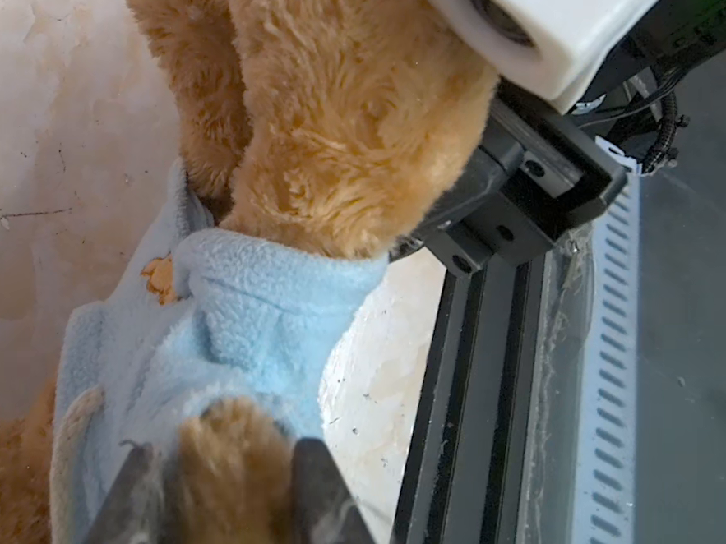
the spot at [706, 477] range from camera (cm) ... 40.9
the light-blue fleece shirt at [246, 325] observed depth (cm) ... 12.3
the small plush teddy bear at [349, 78] depth (from camera) (cm) ... 11.6
